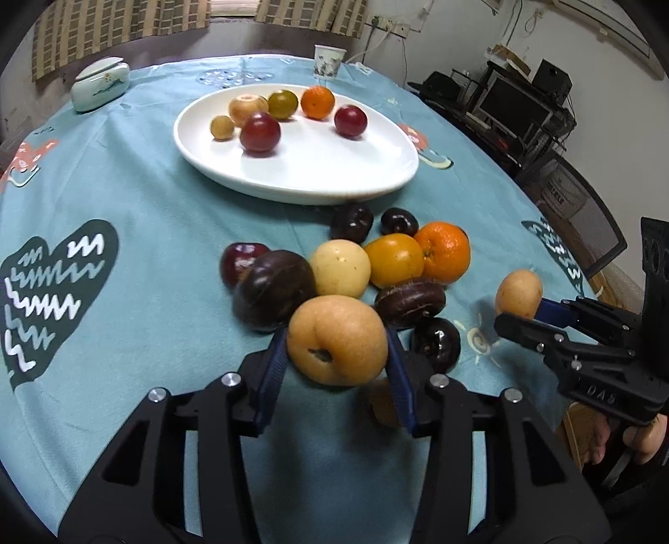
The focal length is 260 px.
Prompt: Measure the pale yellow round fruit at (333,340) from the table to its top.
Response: 1.7 inches

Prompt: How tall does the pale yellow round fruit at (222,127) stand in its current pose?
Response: 1.1 inches

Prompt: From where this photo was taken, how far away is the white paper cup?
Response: 17.0 inches

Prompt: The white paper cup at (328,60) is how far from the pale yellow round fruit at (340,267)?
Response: 21.3 inches

